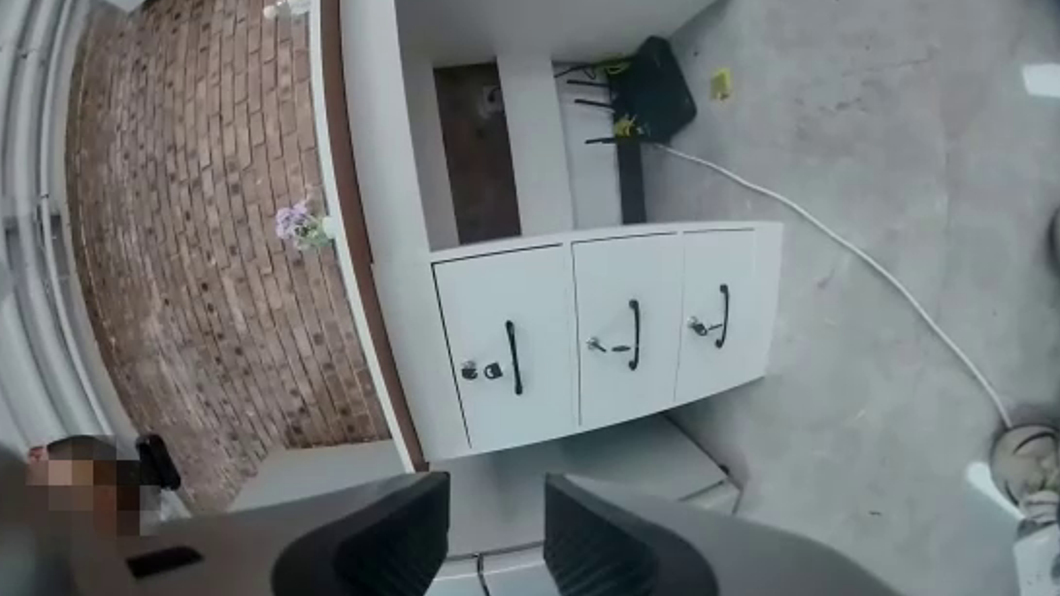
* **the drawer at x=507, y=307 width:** 17 centimeters
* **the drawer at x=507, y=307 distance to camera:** 39 centimeters
